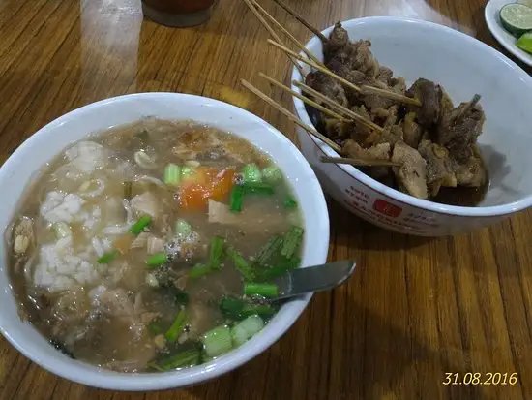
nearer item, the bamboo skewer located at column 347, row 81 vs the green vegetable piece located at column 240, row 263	The green vegetable piece.
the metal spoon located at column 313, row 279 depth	0.338 m.
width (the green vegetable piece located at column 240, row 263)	0.006 m.
